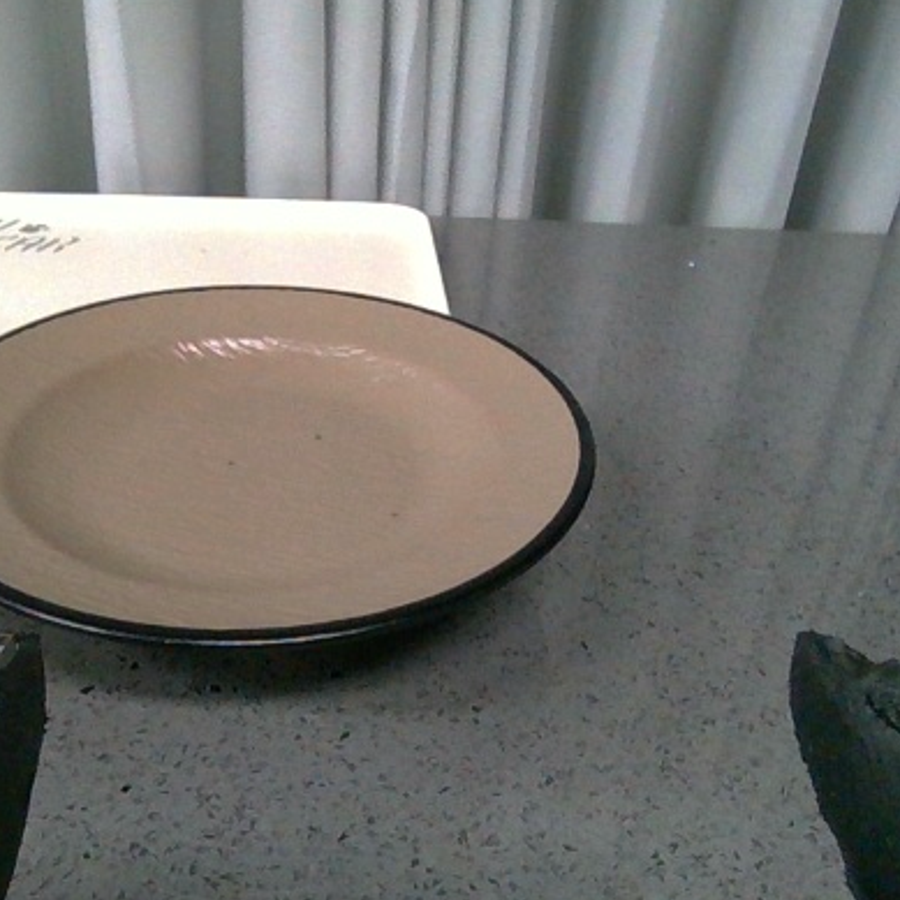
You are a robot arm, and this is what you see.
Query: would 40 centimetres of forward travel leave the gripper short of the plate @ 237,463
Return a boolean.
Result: False
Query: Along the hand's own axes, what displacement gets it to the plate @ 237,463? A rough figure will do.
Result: It's 4 centimetres to the left, 10 centimetres down and 21 centimetres forward.
